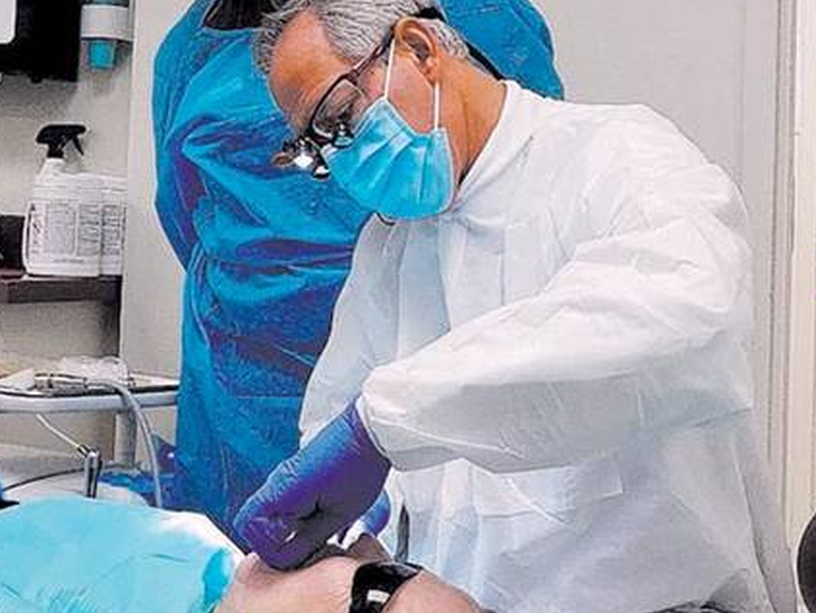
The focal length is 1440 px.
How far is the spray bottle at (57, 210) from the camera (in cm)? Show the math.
Endpoints: (62, 122), (61, 278)
Physical size ~ 27.2 cm
Apparent size = sqrt((62 - 61)**2 + (278 - 122)**2) = 156 px
Distance = focal length * physical size / apparent size = 1440 * 27.2 / 156 = 251.1 cm
